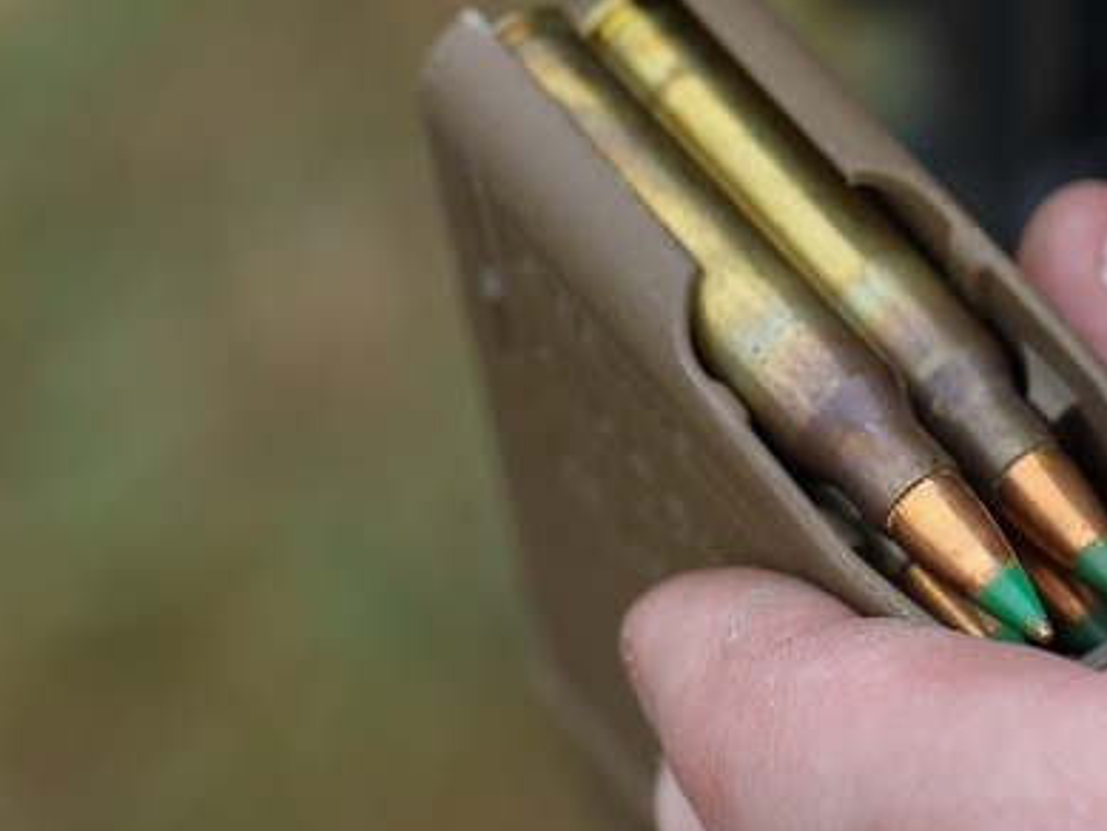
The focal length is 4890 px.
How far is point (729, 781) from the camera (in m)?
0.294
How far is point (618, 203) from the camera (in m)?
0.309
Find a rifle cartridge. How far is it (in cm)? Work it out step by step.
Location: (786, 342)
Edge pixels: (519, 18), (1031, 638)
Size in the image = sqrt((1031 - 519)^2 + (638 - 18)^2) = 804 px
Actual size: about 5.0 cm
Depth = focal length * actual size / size in the image = 4890 * 5.0 / 804 = 30.4 cm
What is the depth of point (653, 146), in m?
0.318
